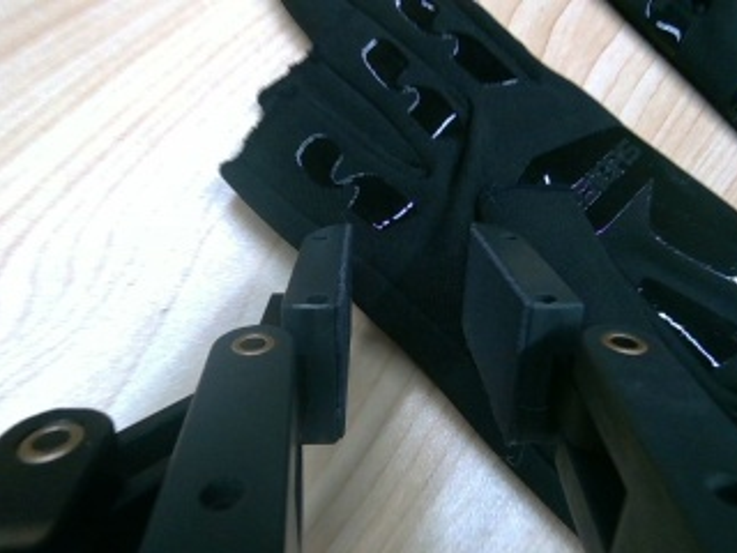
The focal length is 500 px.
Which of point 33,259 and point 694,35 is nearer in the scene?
point 33,259

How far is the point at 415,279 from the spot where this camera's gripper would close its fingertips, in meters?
0.004

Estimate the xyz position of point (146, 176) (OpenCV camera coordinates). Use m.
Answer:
(-0.057, -0.026, 0.128)

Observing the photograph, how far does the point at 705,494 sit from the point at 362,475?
0.245 ft

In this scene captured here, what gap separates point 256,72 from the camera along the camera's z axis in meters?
0.143

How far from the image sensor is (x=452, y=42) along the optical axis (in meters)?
0.152

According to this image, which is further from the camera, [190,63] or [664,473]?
[190,63]

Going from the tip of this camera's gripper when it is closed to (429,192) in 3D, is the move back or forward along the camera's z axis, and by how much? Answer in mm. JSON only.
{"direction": "forward", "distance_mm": 20}

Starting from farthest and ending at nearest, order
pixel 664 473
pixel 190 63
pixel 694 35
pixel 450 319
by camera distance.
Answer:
pixel 694 35 → pixel 190 63 → pixel 450 319 → pixel 664 473

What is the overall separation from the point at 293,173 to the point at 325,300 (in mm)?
51

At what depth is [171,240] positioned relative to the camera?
0.403 feet

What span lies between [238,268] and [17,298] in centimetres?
4.9

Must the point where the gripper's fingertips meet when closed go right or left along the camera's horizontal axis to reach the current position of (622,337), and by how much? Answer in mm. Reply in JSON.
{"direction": "right", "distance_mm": 26}

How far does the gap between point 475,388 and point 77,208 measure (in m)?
0.105

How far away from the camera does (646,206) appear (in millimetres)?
136

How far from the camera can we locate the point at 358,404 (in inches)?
4.56

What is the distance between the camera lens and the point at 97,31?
0.461ft

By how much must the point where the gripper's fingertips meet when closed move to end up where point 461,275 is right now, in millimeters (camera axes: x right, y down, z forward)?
(11, -2, 6)

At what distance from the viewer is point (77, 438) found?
59 mm

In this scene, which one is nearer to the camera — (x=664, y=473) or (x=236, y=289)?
(x=664, y=473)

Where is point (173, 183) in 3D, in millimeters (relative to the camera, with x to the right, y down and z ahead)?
(-50, -24, 128)

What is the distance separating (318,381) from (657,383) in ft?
0.162

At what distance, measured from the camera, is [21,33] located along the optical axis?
13.7 centimetres

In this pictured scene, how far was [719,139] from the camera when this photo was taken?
0.522ft

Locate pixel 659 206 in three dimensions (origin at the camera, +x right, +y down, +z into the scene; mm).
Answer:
(81, -19, 136)

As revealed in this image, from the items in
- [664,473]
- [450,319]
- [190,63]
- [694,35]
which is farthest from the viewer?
[694,35]

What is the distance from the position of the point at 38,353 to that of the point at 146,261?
0.030 m
